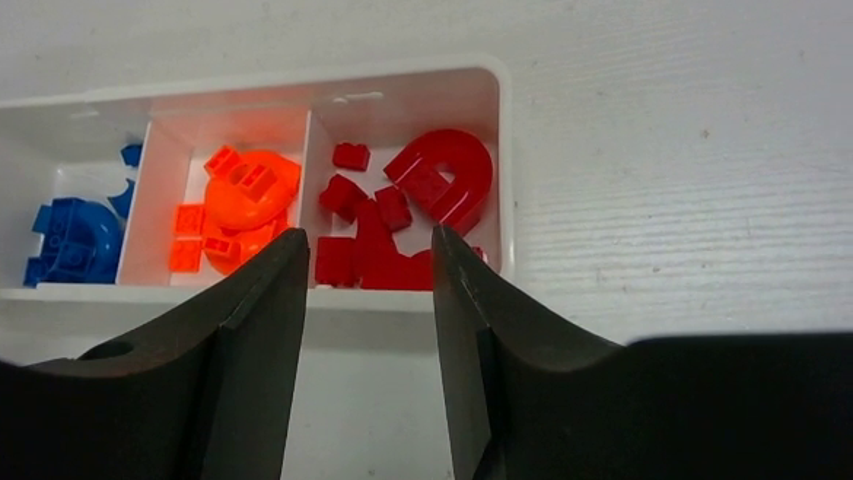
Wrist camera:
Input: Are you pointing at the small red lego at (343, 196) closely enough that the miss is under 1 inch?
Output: no
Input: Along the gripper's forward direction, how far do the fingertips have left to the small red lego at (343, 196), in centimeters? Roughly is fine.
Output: 7
